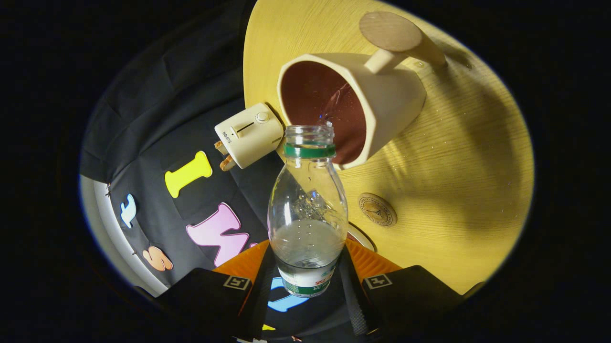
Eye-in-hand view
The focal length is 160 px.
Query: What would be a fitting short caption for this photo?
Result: Tabletop with scattered objects and colorful letters
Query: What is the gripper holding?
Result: A clear plastic bottle
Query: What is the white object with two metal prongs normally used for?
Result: It plugs into a wall outlet to supply electrical power.
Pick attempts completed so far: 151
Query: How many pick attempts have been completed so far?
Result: 151 pick attempts
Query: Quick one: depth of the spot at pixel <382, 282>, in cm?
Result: The camera's distance to the spot at pixel <382, 282> comes out to 6.1 cm.
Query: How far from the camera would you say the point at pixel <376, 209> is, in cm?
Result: Looking through the camera, the point at pixel <376, 209> is about 33.1 cm away.
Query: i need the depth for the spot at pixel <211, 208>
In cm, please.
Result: The camera is separated from the spot at pixel <211, 208> by 60.3 cm.
